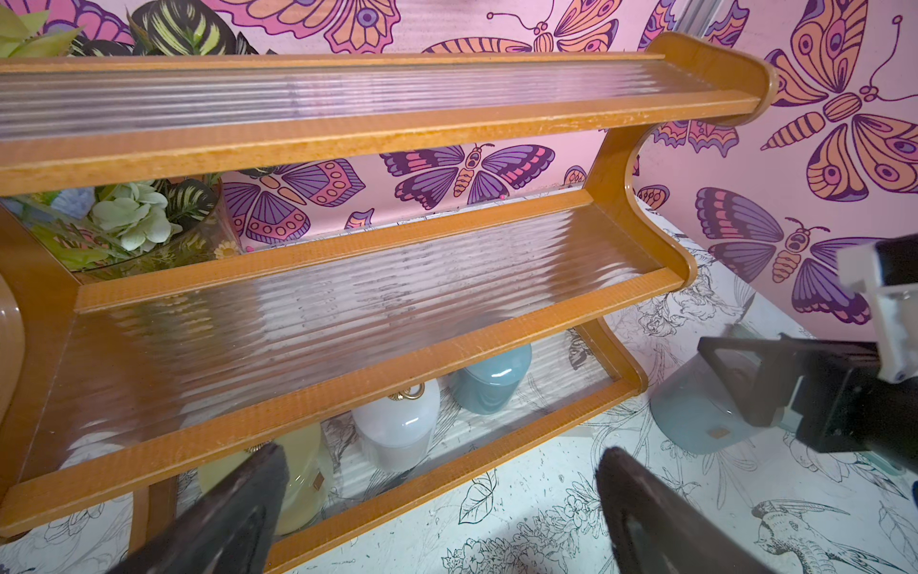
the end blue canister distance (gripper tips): 20.6 centimetres.
